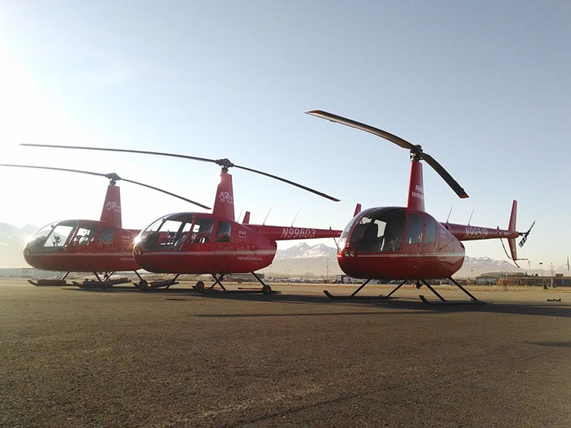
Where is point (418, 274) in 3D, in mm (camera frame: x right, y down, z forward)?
(4959, 2276, 16042)

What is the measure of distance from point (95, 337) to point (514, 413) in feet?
17.6

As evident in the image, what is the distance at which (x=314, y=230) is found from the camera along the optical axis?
930 inches

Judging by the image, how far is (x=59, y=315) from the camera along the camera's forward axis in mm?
8774

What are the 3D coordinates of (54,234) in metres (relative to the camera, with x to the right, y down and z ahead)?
(-12.75, 1.16, 23.48)

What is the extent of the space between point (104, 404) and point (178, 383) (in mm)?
775

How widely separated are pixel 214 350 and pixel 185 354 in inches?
18.5

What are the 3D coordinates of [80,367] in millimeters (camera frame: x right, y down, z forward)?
(-2093, 1568, 4339)

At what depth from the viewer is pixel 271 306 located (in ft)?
42.4

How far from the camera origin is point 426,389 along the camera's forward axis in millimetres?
3964

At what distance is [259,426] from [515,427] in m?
1.81

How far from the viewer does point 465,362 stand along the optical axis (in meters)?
5.26

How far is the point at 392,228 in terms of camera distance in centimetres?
1554

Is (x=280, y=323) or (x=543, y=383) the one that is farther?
(x=280, y=323)

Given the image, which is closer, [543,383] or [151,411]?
[151,411]

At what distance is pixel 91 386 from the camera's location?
3650 mm

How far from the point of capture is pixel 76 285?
81.4ft

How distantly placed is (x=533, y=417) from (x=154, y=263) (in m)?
17.3

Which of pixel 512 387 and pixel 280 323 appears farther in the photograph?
pixel 280 323

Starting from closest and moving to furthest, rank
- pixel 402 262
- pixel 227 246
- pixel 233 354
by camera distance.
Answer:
1. pixel 233 354
2. pixel 402 262
3. pixel 227 246

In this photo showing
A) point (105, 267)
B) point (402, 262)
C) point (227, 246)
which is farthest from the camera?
point (105, 267)

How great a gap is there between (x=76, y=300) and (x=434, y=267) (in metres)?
12.6

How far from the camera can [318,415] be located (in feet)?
10.3
